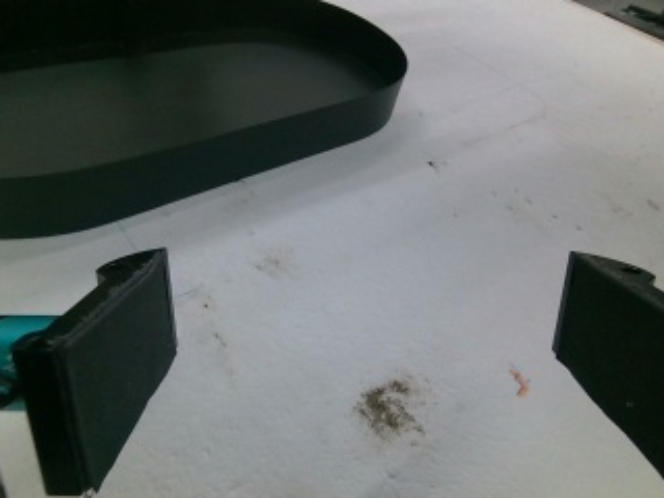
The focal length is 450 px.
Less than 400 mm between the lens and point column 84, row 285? yes
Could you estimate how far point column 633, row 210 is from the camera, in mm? The depth is 289 mm.
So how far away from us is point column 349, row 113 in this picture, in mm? Roughly 252 mm.
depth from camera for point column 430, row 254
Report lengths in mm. Estimated at 221 mm.
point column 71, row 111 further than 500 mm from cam no
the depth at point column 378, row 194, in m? Somewhere near 0.249 m.
